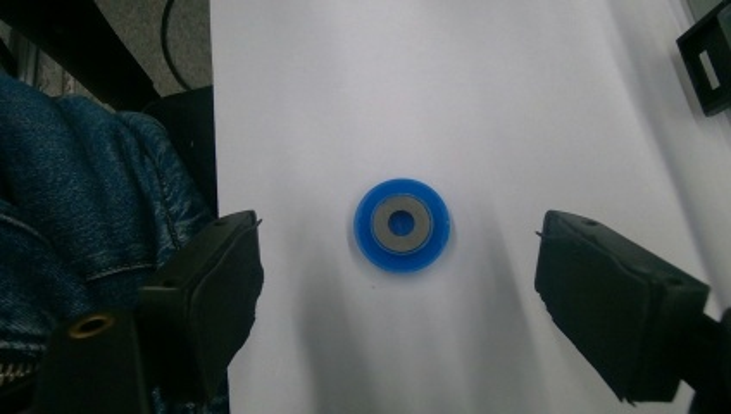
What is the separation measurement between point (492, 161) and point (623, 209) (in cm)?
4.2

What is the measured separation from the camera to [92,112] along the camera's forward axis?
22.9cm

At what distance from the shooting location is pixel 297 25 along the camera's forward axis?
0.143 meters

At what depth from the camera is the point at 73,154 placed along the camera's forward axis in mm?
195

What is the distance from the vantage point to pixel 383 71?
0.440 feet

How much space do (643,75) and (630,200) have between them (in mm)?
44

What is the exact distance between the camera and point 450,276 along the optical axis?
0.379 ft

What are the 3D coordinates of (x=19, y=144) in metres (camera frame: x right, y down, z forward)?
(-0.171, -0.031, 0.185)

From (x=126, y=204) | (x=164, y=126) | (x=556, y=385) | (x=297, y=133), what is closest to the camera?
(x=556, y=385)

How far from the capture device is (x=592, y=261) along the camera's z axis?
0.235ft

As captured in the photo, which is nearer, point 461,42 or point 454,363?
point 454,363

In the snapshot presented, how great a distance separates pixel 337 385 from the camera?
112 mm

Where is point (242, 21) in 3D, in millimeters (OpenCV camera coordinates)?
(-48, -72, 146)

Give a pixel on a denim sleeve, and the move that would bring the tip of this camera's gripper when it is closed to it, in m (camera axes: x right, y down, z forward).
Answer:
[85,173], offset (-0.153, -0.024, 0.079)

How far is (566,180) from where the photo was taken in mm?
119

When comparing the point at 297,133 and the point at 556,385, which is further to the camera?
the point at 297,133

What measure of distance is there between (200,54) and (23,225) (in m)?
0.930

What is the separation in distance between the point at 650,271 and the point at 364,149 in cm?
8.8
